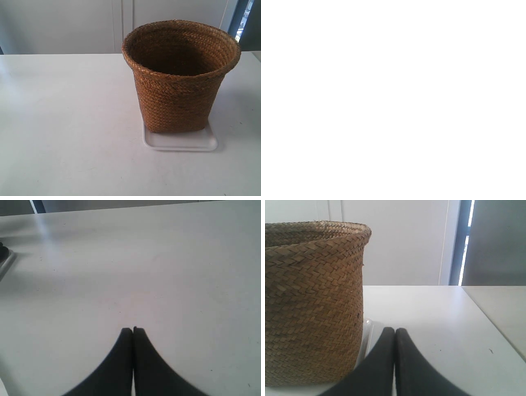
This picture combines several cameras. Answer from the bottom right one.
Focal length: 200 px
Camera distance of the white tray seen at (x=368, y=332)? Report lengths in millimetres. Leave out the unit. 473
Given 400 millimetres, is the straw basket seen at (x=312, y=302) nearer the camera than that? yep
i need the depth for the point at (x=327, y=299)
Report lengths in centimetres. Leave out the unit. 26.0
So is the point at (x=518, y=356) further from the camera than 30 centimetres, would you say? yep
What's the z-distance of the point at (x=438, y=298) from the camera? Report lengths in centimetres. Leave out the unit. 63.6
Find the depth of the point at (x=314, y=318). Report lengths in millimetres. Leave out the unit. 260
